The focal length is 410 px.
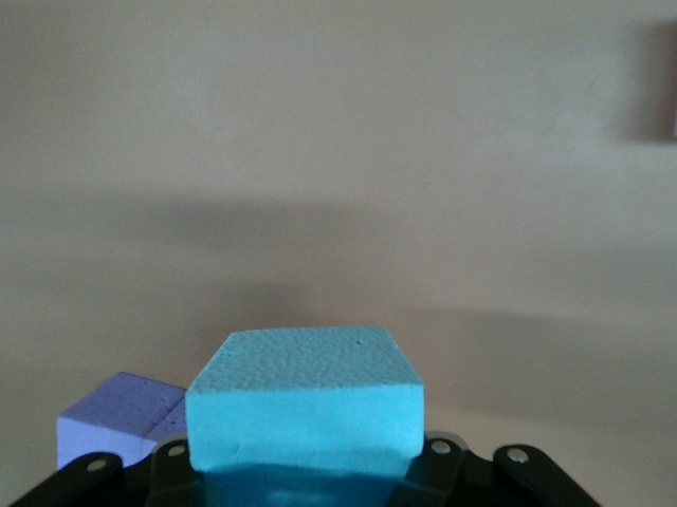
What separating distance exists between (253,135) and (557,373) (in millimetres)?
246

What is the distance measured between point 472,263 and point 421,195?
0.053m

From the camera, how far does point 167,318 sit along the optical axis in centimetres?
29.6

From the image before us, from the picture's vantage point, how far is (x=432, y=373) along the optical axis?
27.1 centimetres

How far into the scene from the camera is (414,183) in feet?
0.821

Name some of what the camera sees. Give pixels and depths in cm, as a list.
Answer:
- cyan block (305, 407): 9.8 cm

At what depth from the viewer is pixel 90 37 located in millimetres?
265

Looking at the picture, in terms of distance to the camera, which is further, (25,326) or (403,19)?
(25,326)

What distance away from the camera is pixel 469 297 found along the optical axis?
258 mm

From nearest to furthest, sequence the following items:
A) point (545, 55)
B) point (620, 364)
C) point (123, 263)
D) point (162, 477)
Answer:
point (162, 477) < point (545, 55) < point (620, 364) < point (123, 263)

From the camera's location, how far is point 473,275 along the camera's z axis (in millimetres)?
255

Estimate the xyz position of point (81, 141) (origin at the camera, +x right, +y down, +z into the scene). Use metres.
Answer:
(-0.179, -0.079, 0.280)

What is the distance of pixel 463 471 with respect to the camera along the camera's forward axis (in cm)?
10.7

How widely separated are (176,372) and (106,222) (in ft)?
0.395

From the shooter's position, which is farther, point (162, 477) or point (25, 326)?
point (25, 326)

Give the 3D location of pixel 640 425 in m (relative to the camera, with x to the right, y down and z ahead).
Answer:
(0.189, 0.108, 0.256)

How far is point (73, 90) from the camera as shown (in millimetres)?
274

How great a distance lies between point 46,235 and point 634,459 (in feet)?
1.425
